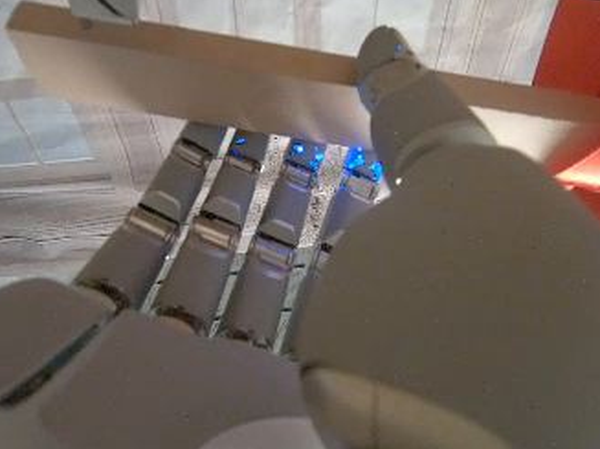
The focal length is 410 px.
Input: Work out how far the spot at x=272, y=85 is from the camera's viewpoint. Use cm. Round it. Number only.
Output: 13
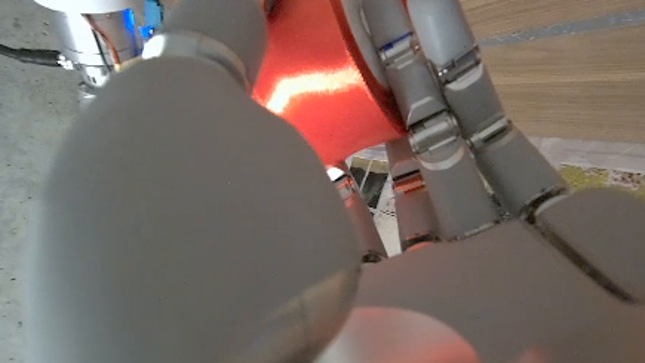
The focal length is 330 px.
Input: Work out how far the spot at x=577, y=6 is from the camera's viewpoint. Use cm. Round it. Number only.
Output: 30
